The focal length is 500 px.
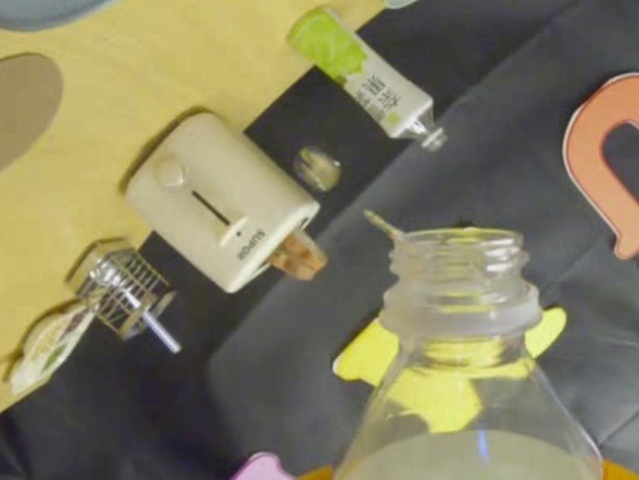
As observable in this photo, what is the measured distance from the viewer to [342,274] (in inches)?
29.74

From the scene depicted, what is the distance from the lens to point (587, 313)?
0.753 m

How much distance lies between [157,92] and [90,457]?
2.682ft

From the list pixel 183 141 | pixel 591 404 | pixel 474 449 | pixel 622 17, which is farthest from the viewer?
pixel 591 404

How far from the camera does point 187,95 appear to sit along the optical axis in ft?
1.596

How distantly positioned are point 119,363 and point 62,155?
52.6 centimetres

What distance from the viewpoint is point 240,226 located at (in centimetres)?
45.8

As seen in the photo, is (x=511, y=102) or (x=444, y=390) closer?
(x=444, y=390)

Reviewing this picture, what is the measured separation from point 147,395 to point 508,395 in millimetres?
839

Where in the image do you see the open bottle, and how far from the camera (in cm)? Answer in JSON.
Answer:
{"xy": [468, 477], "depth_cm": 8.9}

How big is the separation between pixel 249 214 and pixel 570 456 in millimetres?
393

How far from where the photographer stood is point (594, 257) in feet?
2.399

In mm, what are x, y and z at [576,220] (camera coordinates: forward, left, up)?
(720, -405, 38)

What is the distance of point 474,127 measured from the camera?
69.3 centimetres

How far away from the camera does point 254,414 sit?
2.649 feet

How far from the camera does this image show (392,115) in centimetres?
48.8

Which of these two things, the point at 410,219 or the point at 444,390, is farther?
the point at 410,219

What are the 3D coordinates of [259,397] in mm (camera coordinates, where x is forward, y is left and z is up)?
(800, 115, -295)
